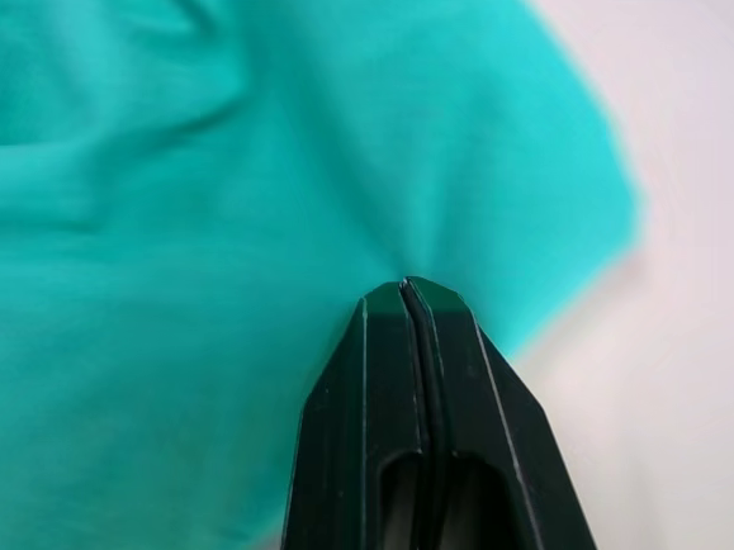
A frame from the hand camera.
depth of the spot at pixel (487, 285)	3.8 in
the spot at pixel (183, 25) distance from viewpoint	4.6 in
the spot at pixel (487, 285) → the spot at pixel (365, 222) length	1.1 in
the spot at pixel (241, 102) camera distance	4.4 in
the spot at pixel (241, 102) / the spot at pixel (195, 150) distance	0.6 in
